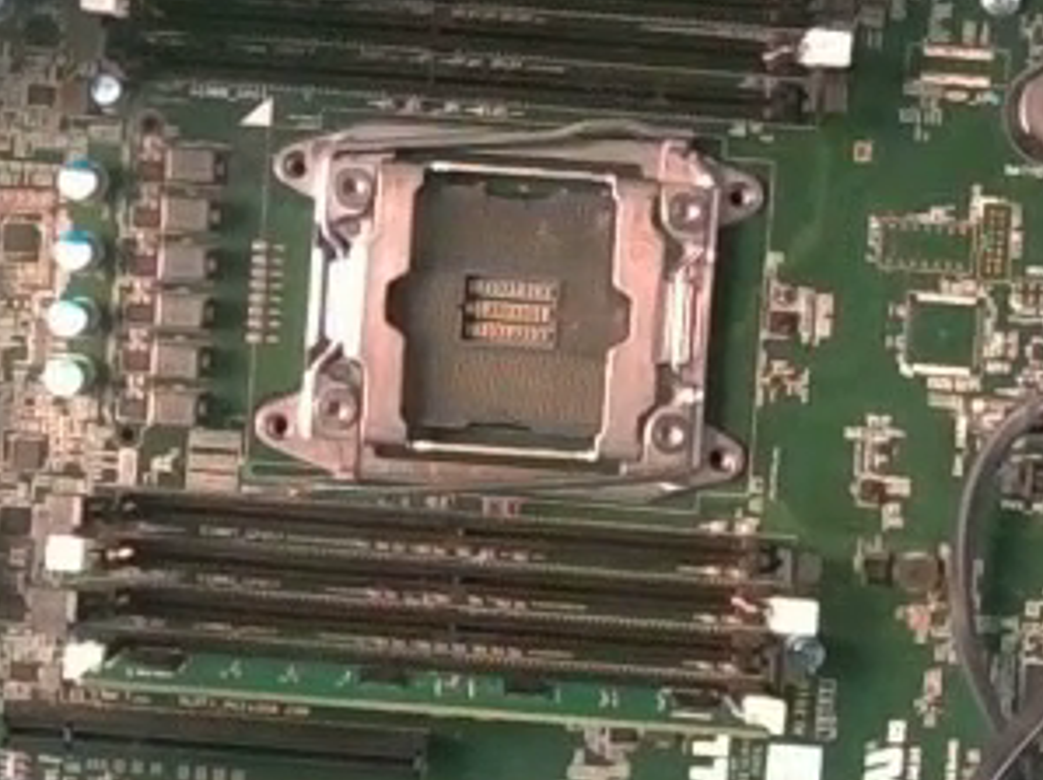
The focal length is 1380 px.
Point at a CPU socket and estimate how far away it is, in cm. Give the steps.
Pixel: (512, 281)
Edge pixels: (313, 299), (708, 312)
Size in pixels = sqrt((708 - 313)^2 + (312 - 299)^2) = 395 px
True size: about 8.4 cm
Distance from the camera = focal length * true size / size in pixels = 1380 * 8.4 / 395 = 29.3 cm
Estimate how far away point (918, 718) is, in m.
0.29
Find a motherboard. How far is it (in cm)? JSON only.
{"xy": [404, 379], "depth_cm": 29.3}
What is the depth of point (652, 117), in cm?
29.4
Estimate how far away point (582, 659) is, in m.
0.29
